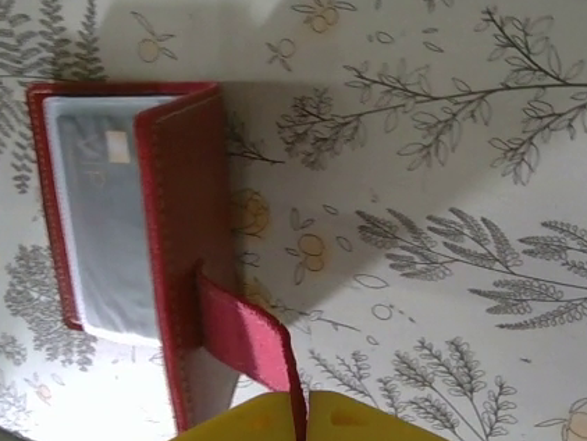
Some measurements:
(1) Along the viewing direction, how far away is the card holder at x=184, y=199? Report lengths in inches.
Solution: Roughly 5.8 inches
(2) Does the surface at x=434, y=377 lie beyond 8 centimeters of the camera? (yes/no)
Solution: Yes
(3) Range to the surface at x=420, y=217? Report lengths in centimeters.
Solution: Roughly 16.6 centimeters
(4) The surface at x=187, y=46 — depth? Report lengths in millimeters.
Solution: Roughly 180 millimeters
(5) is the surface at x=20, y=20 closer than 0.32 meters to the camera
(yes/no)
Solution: Yes
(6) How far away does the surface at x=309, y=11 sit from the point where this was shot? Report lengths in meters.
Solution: Roughly 0.161 meters
